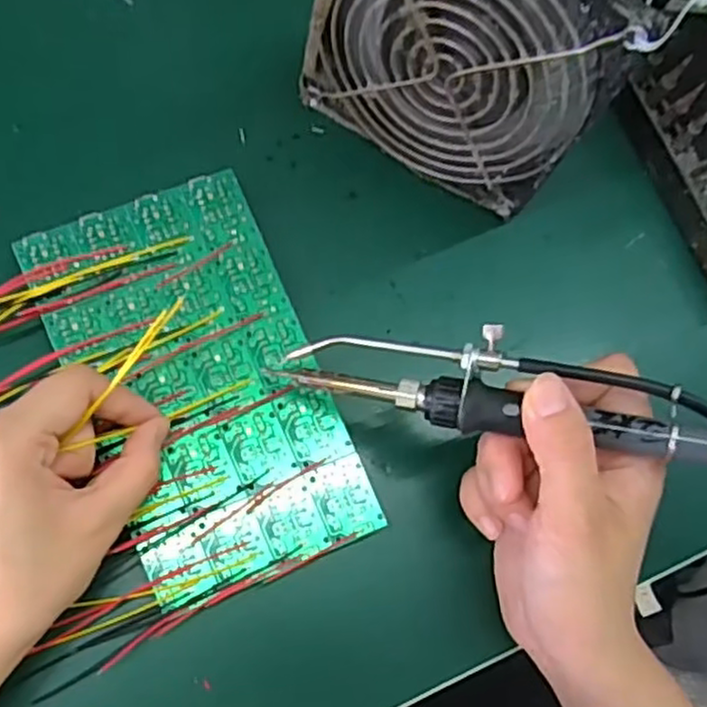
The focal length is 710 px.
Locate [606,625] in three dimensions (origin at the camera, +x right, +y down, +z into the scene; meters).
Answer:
(0.093, 0.102, 0.261)

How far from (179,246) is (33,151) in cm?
8.6

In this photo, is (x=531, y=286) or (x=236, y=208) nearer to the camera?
(x=236, y=208)

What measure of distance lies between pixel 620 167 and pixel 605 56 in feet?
0.37

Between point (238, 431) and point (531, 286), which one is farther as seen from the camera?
point (531, 286)

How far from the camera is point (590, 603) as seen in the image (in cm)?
25.8

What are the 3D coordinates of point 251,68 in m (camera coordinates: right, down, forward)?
(-0.052, -0.131, 0.371)

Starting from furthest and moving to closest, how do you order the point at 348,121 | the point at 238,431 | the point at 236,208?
the point at 348,121, the point at 236,208, the point at 238,431

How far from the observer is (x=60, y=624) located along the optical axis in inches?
10.07

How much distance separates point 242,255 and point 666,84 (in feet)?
0.70

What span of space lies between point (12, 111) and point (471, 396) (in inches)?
9.75

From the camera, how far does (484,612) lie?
1.011ft

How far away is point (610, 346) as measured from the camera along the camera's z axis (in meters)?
0.37

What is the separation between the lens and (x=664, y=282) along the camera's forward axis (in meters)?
0.38

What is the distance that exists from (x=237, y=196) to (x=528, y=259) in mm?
143

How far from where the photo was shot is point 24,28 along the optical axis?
0.36m

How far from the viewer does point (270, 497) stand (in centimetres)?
29.7

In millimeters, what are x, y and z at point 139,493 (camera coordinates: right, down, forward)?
(-84, 55, 264)

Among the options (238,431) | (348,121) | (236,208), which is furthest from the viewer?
(348,121)

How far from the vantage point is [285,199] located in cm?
35.7

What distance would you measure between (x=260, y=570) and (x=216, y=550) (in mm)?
20

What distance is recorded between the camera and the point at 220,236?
1.078ft
